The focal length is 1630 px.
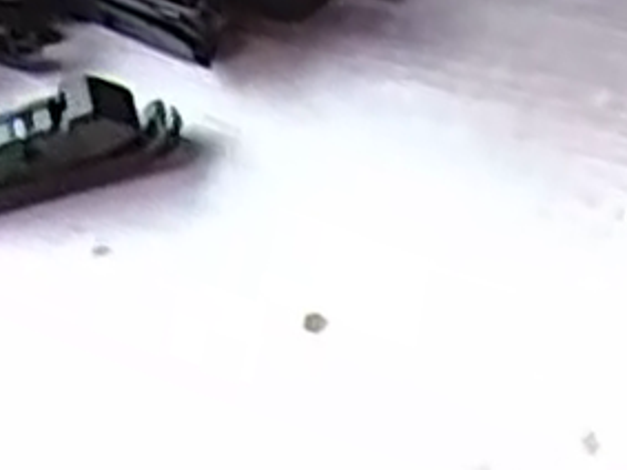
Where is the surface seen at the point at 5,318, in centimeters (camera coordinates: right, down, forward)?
(-8.2, 2.3, 45.6)

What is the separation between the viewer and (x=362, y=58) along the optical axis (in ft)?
1.62

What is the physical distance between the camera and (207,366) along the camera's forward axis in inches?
17.14

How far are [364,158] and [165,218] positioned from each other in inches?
2.29

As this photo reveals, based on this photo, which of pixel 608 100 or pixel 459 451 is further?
pixel 608 100

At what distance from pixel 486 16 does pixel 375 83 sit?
0.04m

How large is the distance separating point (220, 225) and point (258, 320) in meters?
0.04

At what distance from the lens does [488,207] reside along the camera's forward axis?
45.5cm

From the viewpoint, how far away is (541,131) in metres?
0.47

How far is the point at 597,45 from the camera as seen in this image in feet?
1.60

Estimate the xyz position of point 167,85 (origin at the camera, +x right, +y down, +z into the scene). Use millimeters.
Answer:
(-42, -44, 491)

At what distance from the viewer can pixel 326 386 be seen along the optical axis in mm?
427

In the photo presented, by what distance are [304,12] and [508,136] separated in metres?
0.07

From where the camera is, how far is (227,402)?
42.7 centimetres

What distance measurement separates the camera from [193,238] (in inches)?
18.17

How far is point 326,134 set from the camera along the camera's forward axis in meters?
0.48

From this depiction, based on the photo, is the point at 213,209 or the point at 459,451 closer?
the point at 459,451

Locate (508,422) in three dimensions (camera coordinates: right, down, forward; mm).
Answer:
(50, 48, 415)

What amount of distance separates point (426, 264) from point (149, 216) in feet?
0.26

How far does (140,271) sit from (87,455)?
0.05 m
